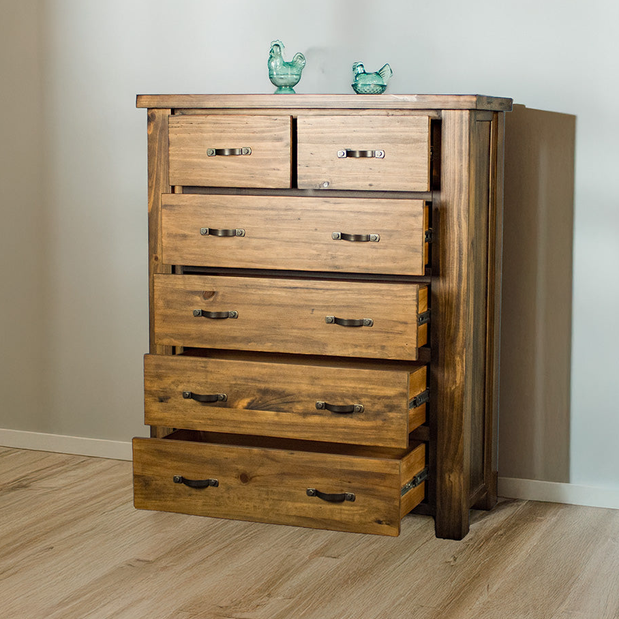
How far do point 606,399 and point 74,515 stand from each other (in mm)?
1360

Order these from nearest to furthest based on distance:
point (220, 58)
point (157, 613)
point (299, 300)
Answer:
1. point (157, 613)
2. point (299, 300)
3. point (220, 58)

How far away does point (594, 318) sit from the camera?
7.86 feet

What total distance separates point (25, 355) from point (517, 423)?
5.02 ft

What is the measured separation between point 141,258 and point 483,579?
1.40 meters

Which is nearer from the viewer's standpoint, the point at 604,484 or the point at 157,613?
the point at 157,613

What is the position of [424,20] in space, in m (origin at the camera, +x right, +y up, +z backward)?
(0.30, 0.75, -2.47)

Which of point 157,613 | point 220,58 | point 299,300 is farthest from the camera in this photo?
point 220,58

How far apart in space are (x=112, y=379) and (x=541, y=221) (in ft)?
4.43

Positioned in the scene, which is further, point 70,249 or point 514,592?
point 70,249

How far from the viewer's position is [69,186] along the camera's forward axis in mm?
2880

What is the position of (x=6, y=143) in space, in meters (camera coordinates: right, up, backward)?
(-0.93, 0.51, -2.95)

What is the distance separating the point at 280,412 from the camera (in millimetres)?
2202

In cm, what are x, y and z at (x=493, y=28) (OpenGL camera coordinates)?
(47, 71, -241)

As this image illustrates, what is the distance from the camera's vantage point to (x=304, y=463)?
85.6 inches

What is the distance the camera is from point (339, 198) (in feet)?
6.99

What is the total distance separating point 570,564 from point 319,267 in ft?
2.77

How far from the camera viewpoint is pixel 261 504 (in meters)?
2.23

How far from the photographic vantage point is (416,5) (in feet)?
8.11

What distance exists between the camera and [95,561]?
6.78ft

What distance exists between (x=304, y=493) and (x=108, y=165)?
121cm

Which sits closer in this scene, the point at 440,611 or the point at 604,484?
the point at 440,611

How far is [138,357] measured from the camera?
2859mm
